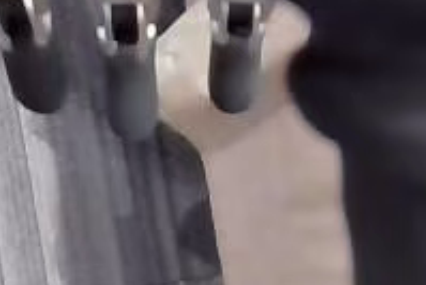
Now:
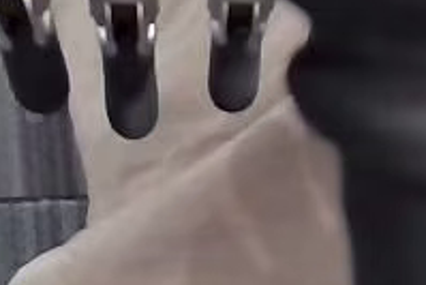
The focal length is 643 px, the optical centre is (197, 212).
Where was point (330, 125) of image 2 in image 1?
on the gripper
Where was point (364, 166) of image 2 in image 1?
on the gripper
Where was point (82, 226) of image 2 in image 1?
out of view
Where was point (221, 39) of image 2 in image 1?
on the gripper
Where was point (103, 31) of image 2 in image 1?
on the gripper
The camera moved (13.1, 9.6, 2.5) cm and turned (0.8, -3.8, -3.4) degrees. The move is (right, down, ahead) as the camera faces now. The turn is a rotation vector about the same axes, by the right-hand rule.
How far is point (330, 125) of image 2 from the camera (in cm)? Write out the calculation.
Same point in image 1: it moves with the camera, so can't triangulate
Estimated depth: about 6.4 cm
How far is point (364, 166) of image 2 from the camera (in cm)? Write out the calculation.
Same point in image 1: it moves with the camera, so can't triangulate
Estimated depth: about 6.4 cm
